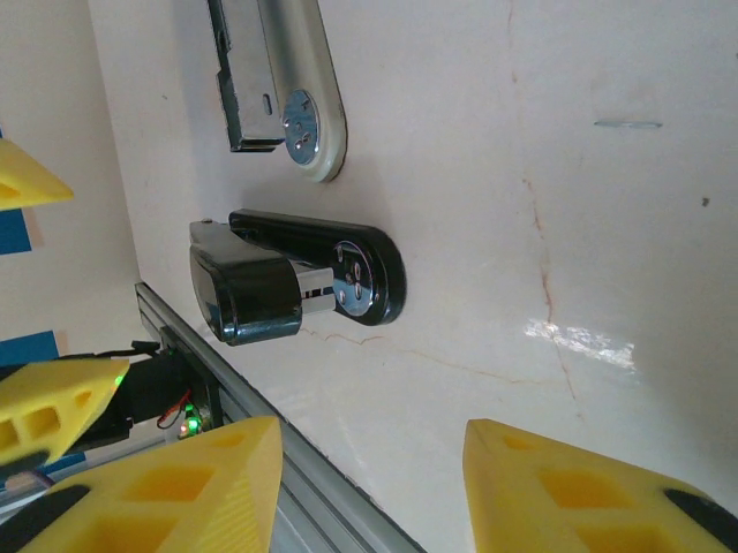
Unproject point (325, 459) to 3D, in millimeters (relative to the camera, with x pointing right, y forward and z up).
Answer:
(-23, 248, -100)

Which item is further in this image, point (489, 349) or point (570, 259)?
point (489, 349)

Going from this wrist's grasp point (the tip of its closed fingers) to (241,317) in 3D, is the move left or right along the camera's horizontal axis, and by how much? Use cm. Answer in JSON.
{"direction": "left", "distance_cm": 3.9}

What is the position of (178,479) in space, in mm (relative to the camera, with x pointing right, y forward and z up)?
(-30, 72, -33)

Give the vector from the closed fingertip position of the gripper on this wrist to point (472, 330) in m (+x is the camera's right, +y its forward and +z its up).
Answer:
(0.030, 0.042, 0.018)

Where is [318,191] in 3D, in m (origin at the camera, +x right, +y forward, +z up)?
(-0.020, 0.193, 0.036)

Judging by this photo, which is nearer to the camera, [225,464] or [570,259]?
[225,464]

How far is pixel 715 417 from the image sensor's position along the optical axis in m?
0.086

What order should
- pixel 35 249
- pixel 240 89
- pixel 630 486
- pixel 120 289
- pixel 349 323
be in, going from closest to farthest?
pixel 630 486 → pixel 240 89 → pixel 349 323 → pixel 35 249 → pixel 120 289

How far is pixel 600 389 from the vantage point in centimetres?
10.5

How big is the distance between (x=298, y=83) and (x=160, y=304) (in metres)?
0.508

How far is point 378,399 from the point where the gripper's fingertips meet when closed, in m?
0.096

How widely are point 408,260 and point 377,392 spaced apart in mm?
63

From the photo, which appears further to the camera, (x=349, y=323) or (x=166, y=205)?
(x=166, y=205)

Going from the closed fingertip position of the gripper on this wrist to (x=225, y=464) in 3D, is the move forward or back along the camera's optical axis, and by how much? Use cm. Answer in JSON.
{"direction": "back", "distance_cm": 2.4}

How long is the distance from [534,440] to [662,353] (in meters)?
0.036

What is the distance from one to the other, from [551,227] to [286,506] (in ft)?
0.956

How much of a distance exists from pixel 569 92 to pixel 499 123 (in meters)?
0.019

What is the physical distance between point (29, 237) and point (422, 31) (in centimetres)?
71.9

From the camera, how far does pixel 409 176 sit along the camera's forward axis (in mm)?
144

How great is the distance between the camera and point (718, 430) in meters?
0.086

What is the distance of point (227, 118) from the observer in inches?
6.54

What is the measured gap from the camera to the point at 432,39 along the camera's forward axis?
0.412 ft

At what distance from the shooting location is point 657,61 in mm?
83

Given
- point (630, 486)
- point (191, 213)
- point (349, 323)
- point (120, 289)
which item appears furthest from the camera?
point (120, 289)

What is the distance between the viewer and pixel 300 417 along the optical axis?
0.862 feet

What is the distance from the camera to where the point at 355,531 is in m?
0.235
